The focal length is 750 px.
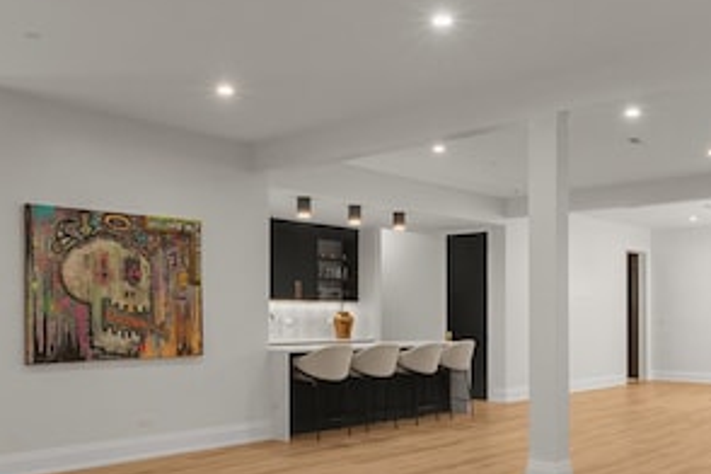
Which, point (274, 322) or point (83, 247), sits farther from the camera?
point (274, 322)

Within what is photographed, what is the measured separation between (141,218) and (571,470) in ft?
13.6

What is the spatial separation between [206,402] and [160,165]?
86.1 inches

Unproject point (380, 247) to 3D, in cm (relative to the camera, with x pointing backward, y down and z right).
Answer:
(-1169, 20, 42)

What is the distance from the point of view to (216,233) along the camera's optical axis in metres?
7.32

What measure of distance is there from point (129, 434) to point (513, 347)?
5.85m

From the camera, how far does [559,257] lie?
5185 millimetres

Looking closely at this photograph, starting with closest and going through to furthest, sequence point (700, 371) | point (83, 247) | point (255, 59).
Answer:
point (255, 59), point (83, 247), point (700, 371)

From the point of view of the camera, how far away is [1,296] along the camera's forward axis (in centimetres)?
593

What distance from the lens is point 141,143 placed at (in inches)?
271

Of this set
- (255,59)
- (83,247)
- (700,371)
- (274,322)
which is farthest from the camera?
(700,371)

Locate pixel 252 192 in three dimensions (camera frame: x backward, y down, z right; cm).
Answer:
(-768, -41, -99)

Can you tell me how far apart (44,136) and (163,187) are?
107 cm

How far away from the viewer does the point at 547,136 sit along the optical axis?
17.6 feet

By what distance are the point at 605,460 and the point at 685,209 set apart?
6538 millimetres

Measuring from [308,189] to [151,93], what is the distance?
8.23 feet

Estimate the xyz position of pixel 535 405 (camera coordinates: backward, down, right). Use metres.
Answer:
(-5.21, 1.21, 1.29)

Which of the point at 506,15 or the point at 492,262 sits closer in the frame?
the point at 506,15

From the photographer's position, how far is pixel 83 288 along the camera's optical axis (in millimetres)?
6326

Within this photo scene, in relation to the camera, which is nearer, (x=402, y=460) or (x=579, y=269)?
(x=402, y=460)

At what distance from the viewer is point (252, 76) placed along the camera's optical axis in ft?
18.4

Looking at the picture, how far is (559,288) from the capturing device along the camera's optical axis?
5.18 m

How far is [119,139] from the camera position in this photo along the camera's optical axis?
6725mm
